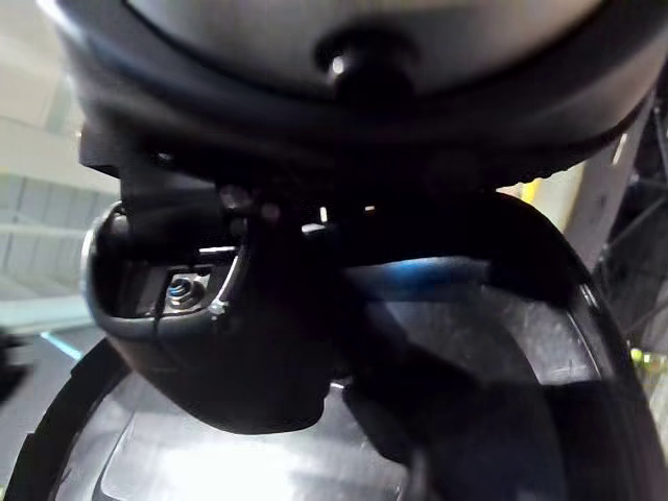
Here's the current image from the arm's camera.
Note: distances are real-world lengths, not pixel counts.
1. Judging from the image, how far is the point at column 138, row 384 from the point at column 182, row 21?
13.1 centimeters
2. Judging from the image, how far is the point at column 99, row 247 from the point at column 481, row 468?
11.0 centimeters
3. Judging from the image, how far is the point at column 569, row 462 from the point at column 494, row 196?
6.9 centimeters
4. Tell me the distance between the camera and the point at column 182, row 21.
4.4 centimeters
5. How far away from the viewer does the point at column 569, row 462 sit?
7.7 centimeters
6. At what distance from the camera does the point at column 494, row 196 appear?
8.5 centimeters
7. Guess how far the point at column 481, row 468 is from the lens.
8.7 centimeters
